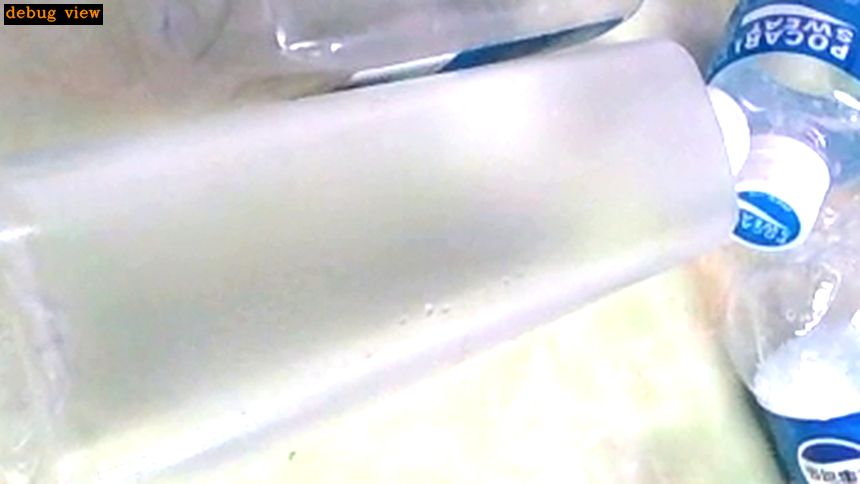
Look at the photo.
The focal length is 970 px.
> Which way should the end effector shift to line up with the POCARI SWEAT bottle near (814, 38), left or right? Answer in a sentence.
With respect to the fingers, the POCARI SWEAT bottle near (814, 38) is located on the right.
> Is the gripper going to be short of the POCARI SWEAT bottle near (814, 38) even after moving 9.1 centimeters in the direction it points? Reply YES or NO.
YES.
